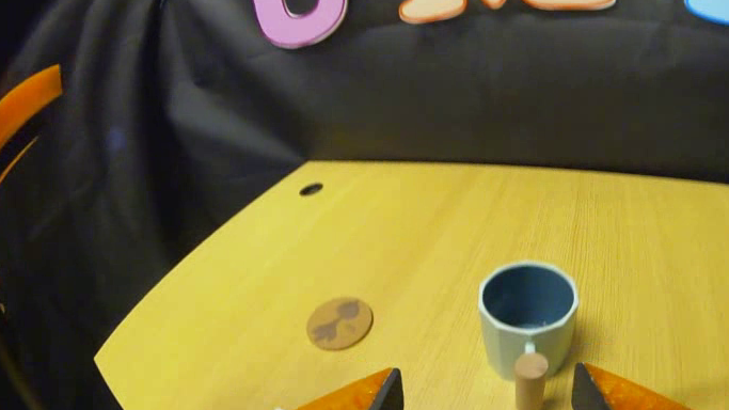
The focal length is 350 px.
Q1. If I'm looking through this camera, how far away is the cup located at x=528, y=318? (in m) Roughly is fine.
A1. around 0.28 metres

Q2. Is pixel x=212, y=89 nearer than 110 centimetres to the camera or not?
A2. yes

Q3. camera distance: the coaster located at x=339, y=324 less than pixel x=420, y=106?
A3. yes

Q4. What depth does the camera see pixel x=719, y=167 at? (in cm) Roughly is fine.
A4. around 38 centimetres

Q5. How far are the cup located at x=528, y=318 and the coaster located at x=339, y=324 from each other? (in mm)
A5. around 213 millimetres

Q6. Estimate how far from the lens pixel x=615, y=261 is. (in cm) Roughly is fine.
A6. around 33 centimetres

